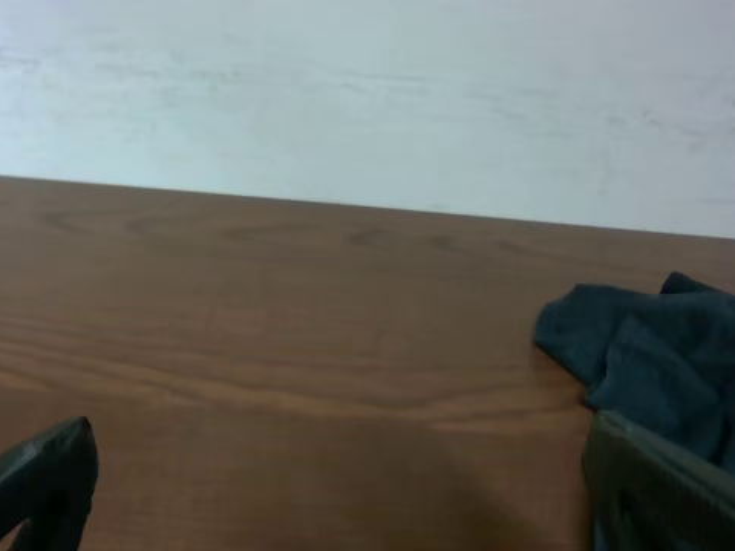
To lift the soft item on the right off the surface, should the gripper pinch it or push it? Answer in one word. Pinch
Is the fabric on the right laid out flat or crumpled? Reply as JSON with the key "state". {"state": "crumpled"}
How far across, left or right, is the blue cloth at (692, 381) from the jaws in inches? 8.4 in to the right
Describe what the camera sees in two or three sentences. A brown wood-grain surface fills most of the view, with a pale, lightly streaked area beyond its far edge. A dark blue cloth lies in a bunched heap on the right. The dark gripper fingers show at the lower left and lower right corners.
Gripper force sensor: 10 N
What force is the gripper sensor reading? 10 N
